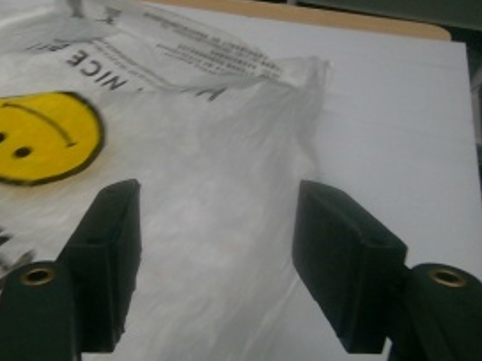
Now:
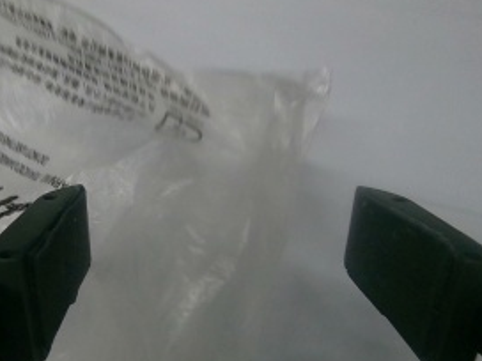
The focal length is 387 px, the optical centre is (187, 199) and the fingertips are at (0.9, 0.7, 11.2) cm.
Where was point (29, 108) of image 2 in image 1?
[185, 74]
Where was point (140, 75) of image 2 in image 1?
[252, 56]
